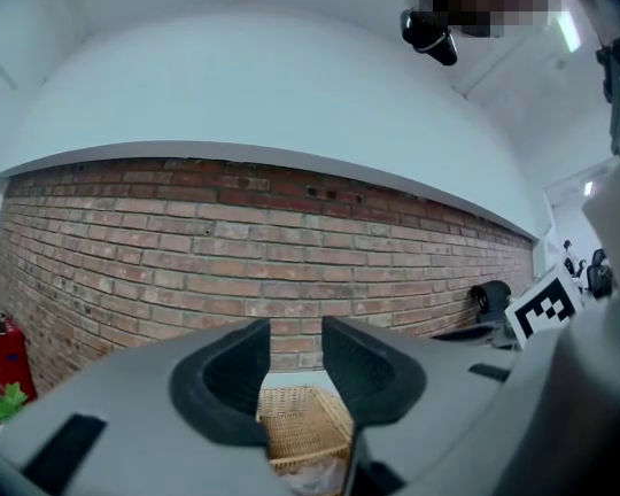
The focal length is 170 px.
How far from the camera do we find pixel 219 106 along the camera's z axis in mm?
389

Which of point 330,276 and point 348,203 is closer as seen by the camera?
point 330,276

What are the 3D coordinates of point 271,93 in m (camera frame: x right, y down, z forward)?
(-0.117, -0.507, 0.436)

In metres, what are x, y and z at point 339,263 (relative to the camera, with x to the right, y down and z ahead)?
(0.099, 0.053, 0.586)

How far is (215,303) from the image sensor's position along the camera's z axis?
46.2 centimetres

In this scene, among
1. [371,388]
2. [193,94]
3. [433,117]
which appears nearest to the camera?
[371,388]

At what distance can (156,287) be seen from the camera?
0.414 metres

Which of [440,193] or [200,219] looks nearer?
[200,219]

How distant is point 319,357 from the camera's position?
0.526 m

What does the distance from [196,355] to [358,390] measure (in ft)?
0.277

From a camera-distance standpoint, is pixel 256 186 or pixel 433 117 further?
pixel 433 117

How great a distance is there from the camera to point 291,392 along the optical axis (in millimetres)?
307

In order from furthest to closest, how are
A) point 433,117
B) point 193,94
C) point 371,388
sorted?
point 433,117
point 193,94
point 371,388

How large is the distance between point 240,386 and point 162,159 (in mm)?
737

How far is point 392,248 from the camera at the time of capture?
0.657m

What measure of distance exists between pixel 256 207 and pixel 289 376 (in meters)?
0.552

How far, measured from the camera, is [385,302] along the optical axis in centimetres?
61.7

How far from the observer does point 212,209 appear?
49.3 cm

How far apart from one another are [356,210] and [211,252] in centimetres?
52.1

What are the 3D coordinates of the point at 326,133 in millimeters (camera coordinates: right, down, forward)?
(57, -352, 472)

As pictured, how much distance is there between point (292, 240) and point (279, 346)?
1.103 feet

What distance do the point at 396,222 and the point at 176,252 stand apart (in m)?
0.816

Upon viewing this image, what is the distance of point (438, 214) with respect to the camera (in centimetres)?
77.2
